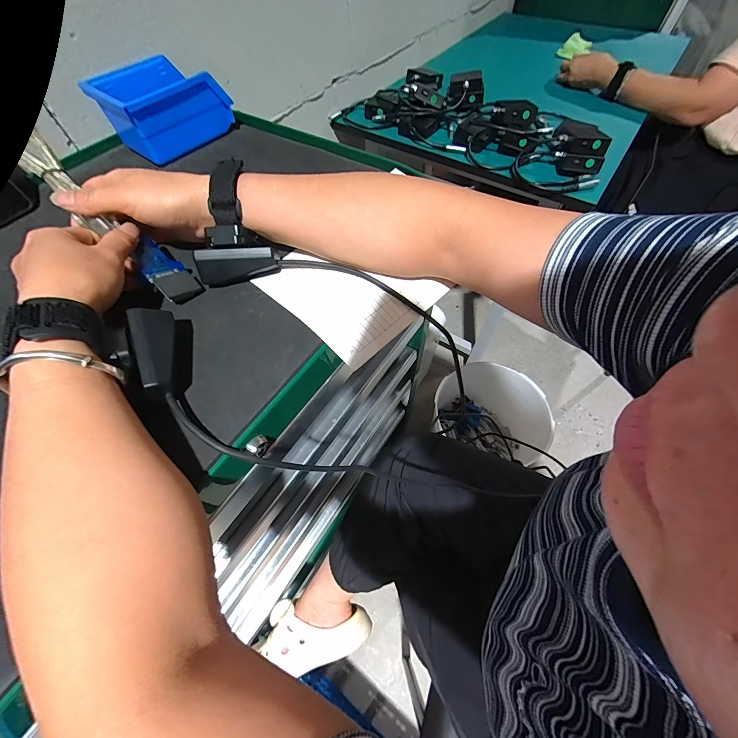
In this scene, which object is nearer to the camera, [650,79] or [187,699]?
[187,699]

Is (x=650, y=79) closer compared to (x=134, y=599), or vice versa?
(x=134, y=599)

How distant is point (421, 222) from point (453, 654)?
1.699 ft

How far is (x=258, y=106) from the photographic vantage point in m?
0.624

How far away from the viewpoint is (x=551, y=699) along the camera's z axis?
0.177 metres

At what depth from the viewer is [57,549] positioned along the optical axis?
139 mm

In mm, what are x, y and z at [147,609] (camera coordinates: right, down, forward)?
(-99, 108, 142)

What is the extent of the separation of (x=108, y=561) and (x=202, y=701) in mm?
71

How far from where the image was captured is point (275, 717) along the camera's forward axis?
0.426 ft

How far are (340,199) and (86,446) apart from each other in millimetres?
240

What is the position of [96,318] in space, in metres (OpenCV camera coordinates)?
(-0.182, -0.034, 0.212)

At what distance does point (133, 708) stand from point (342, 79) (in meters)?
1.034

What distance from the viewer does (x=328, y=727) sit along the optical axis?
0.447 ft

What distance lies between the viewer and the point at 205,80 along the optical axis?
15.89 inches

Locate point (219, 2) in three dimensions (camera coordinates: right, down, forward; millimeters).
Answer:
(-236, -580, 501)

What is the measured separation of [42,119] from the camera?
40.0 centimetres

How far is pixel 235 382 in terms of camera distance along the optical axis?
247mm

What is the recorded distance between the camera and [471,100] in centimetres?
75.5

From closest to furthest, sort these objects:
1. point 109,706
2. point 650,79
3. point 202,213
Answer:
point 109,706, point 202,213, point 650,79

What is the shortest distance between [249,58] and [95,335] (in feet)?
2.172

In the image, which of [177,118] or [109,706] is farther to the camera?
[177,118]

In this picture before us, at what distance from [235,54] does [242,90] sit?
4.8 centimetres

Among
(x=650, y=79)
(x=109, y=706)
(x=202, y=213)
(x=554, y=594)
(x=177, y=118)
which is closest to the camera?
(x=109, y=706)
